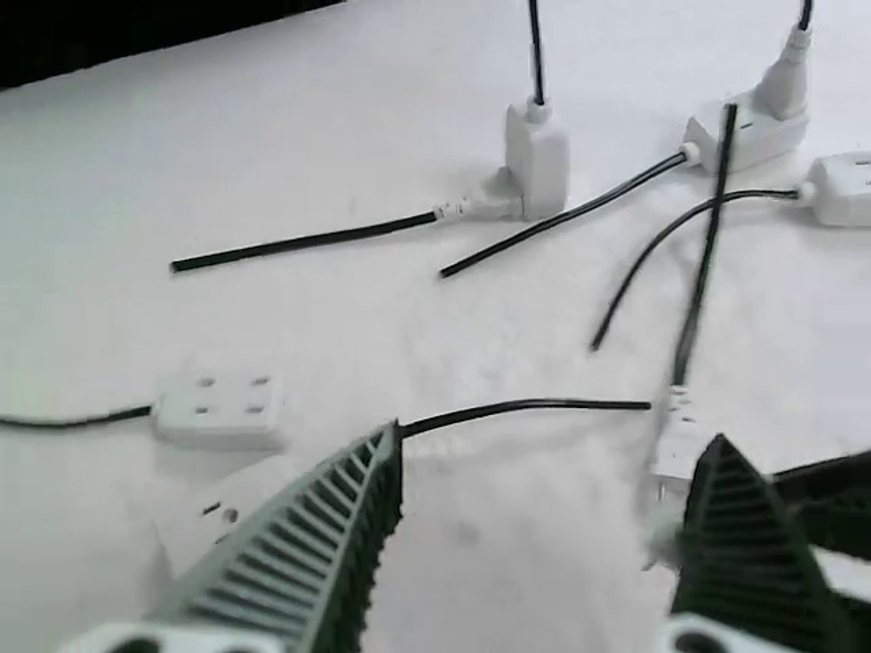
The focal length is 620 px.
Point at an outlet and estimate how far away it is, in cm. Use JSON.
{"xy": [210, 408], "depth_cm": 23.3}
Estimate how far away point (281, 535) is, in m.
0.09
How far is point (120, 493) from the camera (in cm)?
23.8
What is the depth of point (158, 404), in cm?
24.1
